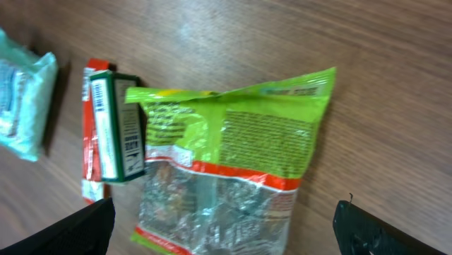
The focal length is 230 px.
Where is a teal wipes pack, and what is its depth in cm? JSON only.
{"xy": [29, 71], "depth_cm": 22.8}
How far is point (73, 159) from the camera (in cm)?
25.8
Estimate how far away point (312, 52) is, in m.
0.162
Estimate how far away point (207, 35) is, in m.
0.187
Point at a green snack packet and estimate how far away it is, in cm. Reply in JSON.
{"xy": [231, 139], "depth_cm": 15.1}
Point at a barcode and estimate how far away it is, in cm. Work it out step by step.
Pixel: (97, 98)
Edge pixels: (96, 84), (99, 110)
Size in the image = √((99 − 96)² + (110 − 84)²) = 26 px
Real size ≈ 2.1 cm
Depth = focal length × real size / size in the image = 230 × 2.1 / 26 = 18.6 cm
